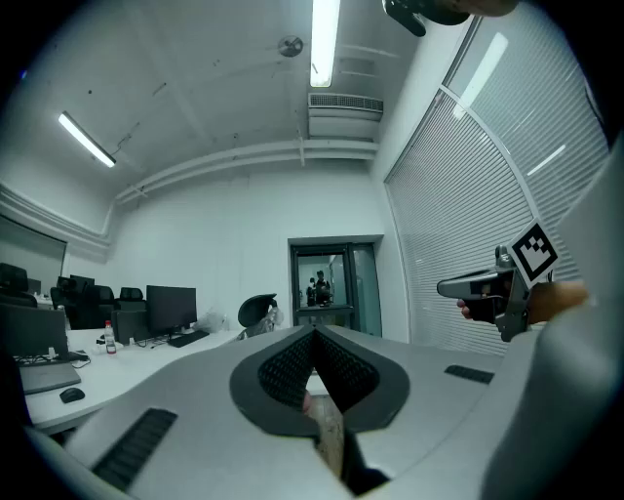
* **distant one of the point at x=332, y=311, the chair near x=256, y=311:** point at x=332, y=311
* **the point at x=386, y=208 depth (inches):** 61.5
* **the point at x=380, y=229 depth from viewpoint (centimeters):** 168.6
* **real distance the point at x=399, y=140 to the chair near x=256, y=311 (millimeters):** 1885
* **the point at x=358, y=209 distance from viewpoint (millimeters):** 1752
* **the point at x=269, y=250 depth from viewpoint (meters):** 1.626
